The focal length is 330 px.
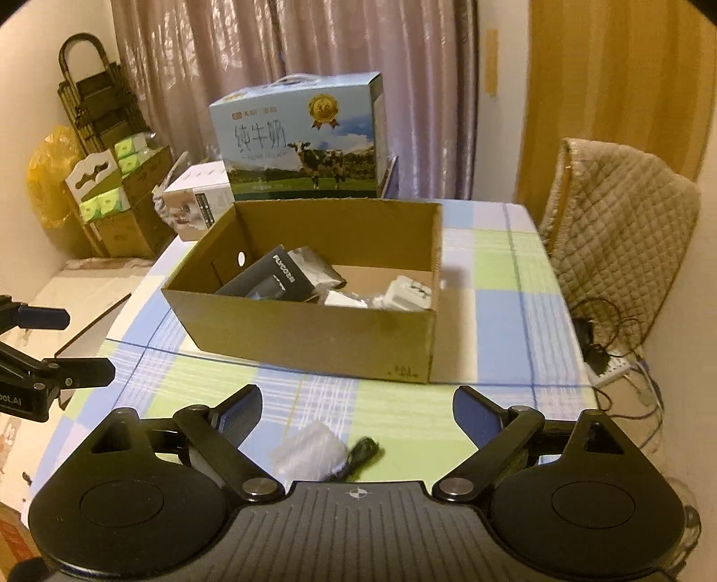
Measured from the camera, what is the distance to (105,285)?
3.445ft

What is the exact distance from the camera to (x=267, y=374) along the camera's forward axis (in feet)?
1.374

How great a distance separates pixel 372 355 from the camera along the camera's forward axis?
0.361 metres

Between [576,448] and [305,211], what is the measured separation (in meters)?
0.475

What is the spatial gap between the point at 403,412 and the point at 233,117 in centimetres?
49.4

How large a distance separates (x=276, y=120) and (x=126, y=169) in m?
1.222

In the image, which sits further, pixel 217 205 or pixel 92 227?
pixel 92 227

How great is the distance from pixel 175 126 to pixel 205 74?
353 mm

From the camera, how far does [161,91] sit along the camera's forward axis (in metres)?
1.281

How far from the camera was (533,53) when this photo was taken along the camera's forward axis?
412 millimetres

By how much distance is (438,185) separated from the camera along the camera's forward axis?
1.437 meters

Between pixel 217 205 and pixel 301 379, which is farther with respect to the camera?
pixel 217 205

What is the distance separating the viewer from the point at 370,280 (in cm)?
51.7

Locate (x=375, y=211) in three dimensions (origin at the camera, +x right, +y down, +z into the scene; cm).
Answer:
(2.3, -14.0, 45.6)

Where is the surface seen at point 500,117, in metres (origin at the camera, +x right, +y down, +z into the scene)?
(0.380, -0.519, 0.734)

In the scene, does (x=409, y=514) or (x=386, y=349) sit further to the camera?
(x=386, y=349)

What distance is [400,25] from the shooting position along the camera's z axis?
0.946 m

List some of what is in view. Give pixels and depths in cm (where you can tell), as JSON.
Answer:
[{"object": "quilted cover", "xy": [623, 215], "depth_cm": 52.0}, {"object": "white adapter", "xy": [410, 291], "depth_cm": 43.1}, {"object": "small clear plastic bag", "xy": [309, 450]}, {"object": "open cardboard box", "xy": [314, 340], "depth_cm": 36.3}, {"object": "black FLYCO box", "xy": [274, 282], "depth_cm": 42.4}]
